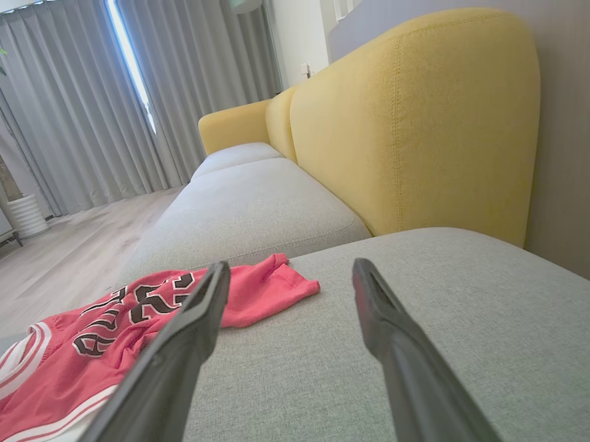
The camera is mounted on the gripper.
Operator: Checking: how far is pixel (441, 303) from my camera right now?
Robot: Approximately 28.8 centimetres.
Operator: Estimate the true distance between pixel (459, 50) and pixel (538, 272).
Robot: Approximately 38.4 centimetres.
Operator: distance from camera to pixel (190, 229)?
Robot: Approximately 71.1 centimetres.
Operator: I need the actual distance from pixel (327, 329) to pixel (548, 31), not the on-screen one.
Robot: Approximately 65.1 centimetres.
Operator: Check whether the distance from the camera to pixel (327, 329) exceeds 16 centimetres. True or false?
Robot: True.
